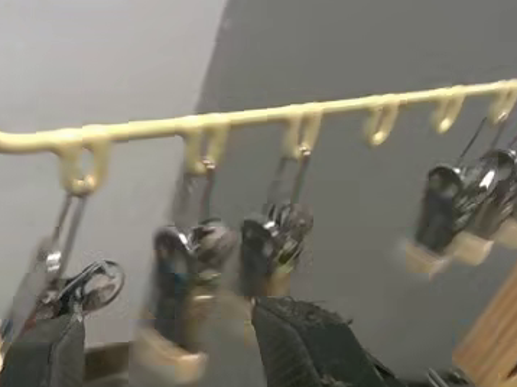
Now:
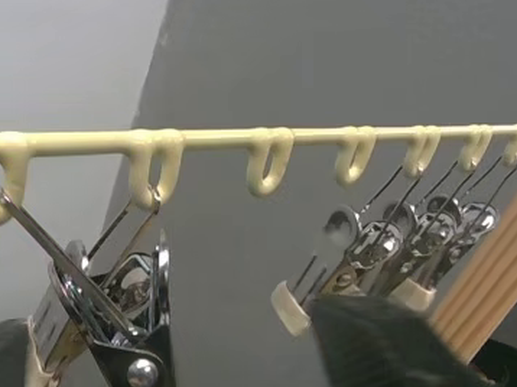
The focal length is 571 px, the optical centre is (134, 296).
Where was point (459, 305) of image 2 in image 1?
out of view
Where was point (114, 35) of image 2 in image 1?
[178, 25]
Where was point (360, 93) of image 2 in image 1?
[424, 71]
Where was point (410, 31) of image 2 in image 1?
[477, 7]
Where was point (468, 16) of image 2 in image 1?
out of view
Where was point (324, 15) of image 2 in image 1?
out of view
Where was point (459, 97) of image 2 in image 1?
out of view
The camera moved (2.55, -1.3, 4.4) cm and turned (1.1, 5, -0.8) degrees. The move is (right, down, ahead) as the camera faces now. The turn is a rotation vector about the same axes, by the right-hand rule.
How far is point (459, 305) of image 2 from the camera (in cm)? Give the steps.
Match in image 1: out of view, so can't triangulate
Estimated depth ≈ 43.7 cm
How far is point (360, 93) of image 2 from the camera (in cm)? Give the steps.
Match in image 1: (424, 71)
Lens distortion: small
Corrected for the turn = (424, 71) rotated by (-1.1, -5, 0.8) degrees = (365, 96)
Disparity in x = 365 − 360 = 5 px, too small to triangulate
Estimated depth ≈ 63.8 cm
